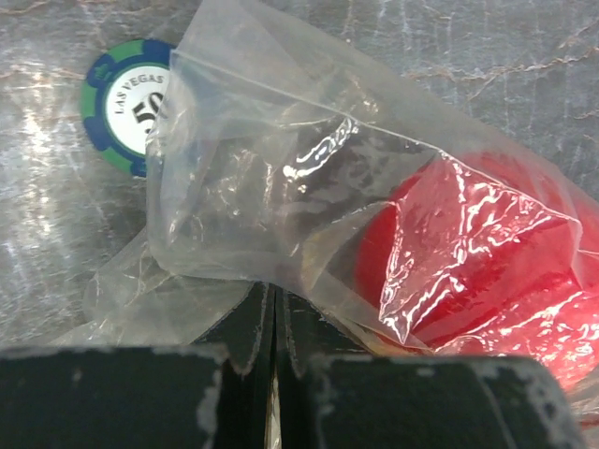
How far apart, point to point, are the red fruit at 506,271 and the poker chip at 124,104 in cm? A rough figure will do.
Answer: 13 cm
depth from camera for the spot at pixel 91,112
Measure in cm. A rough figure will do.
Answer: 11 cm
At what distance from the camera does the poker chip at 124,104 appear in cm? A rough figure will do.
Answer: 12 cm
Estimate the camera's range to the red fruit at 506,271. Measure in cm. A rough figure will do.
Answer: 13 cm
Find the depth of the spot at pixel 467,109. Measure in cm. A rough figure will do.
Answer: 16 cm
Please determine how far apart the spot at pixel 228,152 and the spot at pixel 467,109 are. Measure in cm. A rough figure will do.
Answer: 10 cm
